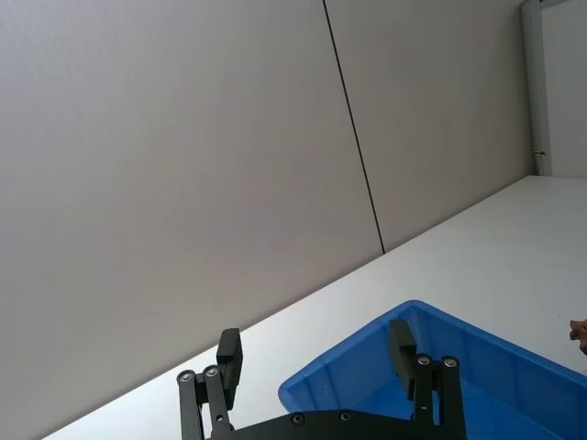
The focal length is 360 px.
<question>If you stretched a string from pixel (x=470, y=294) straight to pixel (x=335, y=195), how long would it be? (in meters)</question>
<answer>about 0.244 meters</answer>
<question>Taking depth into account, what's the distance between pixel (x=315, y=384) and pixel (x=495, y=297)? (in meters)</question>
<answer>about 0.281 meters</answer>
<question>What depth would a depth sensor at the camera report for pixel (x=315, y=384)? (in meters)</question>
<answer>about 0.324 meters</answer>
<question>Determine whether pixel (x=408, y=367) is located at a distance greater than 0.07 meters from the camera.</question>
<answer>yes</answer>
